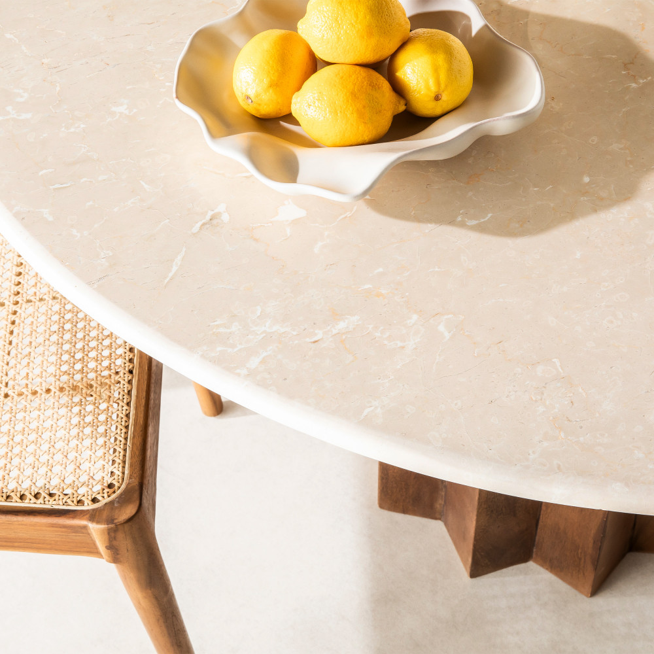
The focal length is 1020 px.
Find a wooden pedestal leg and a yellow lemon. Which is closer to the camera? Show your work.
Wooden pedestal leg: pixel (520, 528), depth: about 119.3 cm
Yellow lemon: pixel (346, 105), depth: about 82.4 cm
Comparison: 82.4 < 119.3
Closer to the camera: yellow lemon
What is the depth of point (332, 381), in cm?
77.3
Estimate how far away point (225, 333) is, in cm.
79.5
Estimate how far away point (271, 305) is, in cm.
80.7
